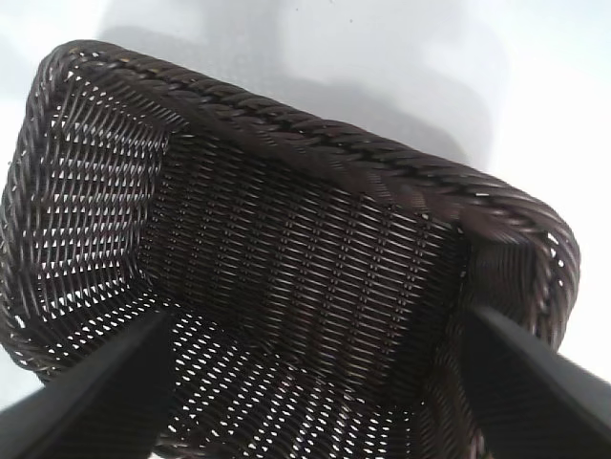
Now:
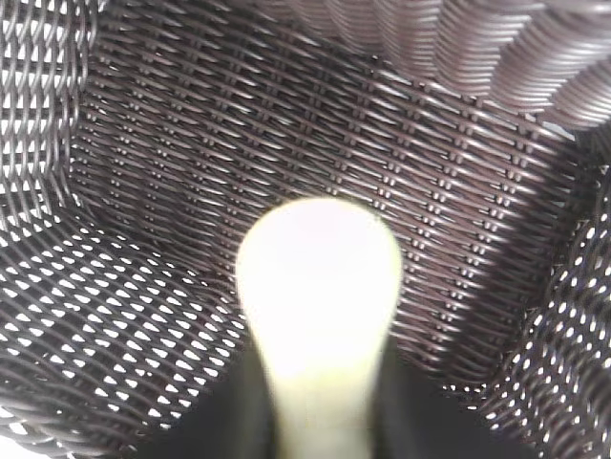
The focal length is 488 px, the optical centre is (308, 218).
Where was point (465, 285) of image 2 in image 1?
[395, 327]
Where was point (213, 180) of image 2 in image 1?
[230, 258]
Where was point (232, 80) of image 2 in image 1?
[243, 194]
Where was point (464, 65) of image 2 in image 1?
[369, 188]
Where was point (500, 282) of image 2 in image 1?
[419, 325]
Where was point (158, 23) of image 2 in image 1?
[199, 161]
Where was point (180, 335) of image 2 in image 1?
[204, 361]
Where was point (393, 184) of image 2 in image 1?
[345, 259]
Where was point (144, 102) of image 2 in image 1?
[188, 209]
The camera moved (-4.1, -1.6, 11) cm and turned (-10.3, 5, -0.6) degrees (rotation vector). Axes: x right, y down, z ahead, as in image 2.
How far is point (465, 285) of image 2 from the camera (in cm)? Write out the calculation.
In image 1: (395, 327)
Lens distortion: small
With the camera's turn undone = (395, 327) rotated by (10.3, -5, 0.6) degrees = (349, 237)
Parallax in x = 349 - 465 = -116 px
Pixels from centre = 349 - 308 = 41 px
Depth = (focal length · move right - pixels from centre · move ahead) / parallax = (488 · (-4.1) - 41 · 11) / (-116) = (-2000.8 - 451) / (-116) = -2451.8 / (-116) = 21.1 cm
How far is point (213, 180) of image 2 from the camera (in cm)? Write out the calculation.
In image 1: (230, 258)
Lens distortion: small
With the camera's turn undone = (230, 258) rotated by (10.3, -5, 0.6) degrees = (185, 169)
Parallax in x = 185 - 213 = -28 px
Pixels from centre = 185 - 308 = -123 px
Depth = (focal length · move right - pixels from centre · move ahead) / parallax = (488 · (-4.1) - (-123) · 11) / (-28) = (-2000.8 - (-1353)) / (-28) = -647.8 / (-28) = 23.1 cm
